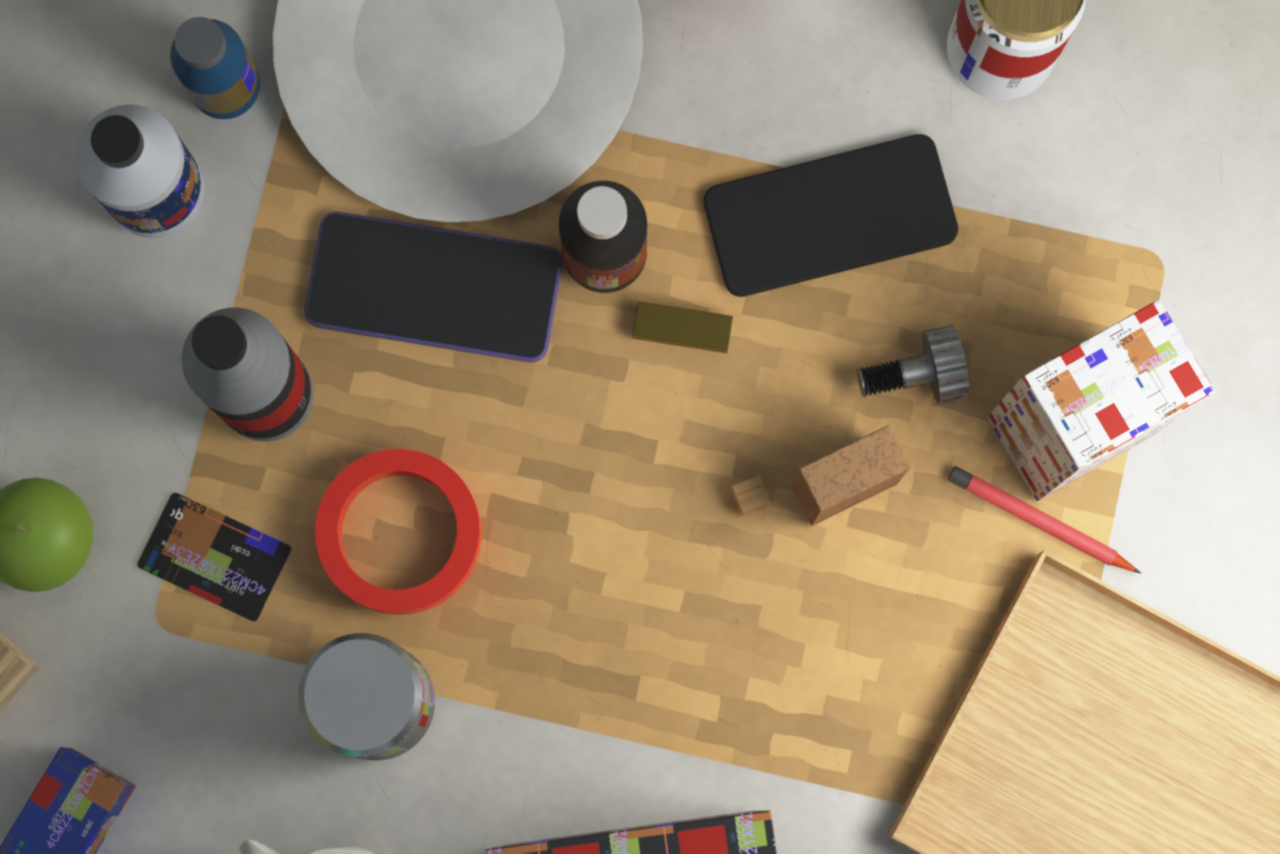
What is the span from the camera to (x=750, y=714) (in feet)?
5.532

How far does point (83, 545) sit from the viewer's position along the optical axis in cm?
165.7

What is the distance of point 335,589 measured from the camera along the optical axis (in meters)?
1.698

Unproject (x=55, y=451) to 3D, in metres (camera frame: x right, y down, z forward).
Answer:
(-0.378, 0.016, 1.711)

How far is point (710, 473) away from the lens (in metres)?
1.708

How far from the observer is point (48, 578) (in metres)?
1.650

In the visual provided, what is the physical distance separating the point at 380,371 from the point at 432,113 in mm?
174

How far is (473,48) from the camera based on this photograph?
5.725 feet

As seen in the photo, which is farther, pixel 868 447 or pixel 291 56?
pixel 291 56

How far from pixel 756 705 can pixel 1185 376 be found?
1.145 feet

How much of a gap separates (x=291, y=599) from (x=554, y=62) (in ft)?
1.283

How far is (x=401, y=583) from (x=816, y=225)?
355 mm

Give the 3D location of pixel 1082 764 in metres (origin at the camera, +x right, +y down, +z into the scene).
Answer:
(0.280, 0.214, 1.679)

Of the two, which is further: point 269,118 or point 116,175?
point 269,118

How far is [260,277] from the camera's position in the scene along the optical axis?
1727 millimetres

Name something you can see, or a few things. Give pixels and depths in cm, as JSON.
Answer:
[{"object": "box", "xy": [1099, 400], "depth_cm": 154.7}]

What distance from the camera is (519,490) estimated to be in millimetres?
1707
